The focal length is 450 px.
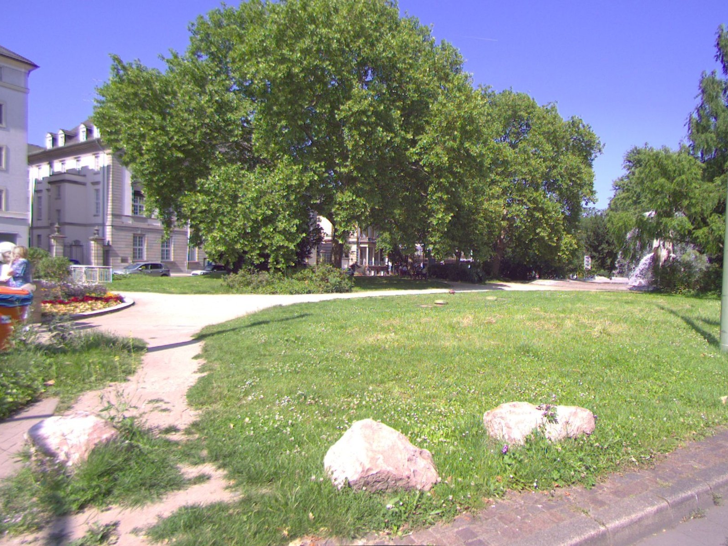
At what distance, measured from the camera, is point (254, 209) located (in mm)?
23080

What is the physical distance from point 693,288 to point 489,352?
26.1m

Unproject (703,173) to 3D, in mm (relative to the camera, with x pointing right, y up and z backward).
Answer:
(21363, 6017, -26858)

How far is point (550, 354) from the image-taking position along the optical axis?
20.1 ft

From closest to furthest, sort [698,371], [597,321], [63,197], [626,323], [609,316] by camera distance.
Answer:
1. [698,371]
2. [597,321]
3. [626,323]
4. [609,316]
5. [63,197]

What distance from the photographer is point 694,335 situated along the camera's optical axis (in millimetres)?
7903

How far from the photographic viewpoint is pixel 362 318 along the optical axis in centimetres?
847

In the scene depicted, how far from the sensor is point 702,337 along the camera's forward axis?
780cm

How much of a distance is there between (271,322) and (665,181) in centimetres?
2304

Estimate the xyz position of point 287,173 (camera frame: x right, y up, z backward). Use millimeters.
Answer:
(-3867, 4878, -23276)

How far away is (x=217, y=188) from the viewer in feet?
78.1

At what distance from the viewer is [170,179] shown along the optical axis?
87.0ft

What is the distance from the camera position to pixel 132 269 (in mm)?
34052

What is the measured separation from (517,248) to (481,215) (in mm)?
28789

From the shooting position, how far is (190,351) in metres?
7.01

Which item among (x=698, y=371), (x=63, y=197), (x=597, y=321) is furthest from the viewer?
(x=63, y=197)

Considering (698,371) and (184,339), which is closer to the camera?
(698,371)

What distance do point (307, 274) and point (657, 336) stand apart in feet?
59.1

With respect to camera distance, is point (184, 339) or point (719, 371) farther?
point (184, 339)

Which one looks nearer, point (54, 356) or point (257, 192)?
point (54, 356)

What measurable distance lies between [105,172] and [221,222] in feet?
115

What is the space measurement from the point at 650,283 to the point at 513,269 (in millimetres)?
44061

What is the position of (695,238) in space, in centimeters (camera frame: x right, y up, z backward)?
(1765, 179, -2278)
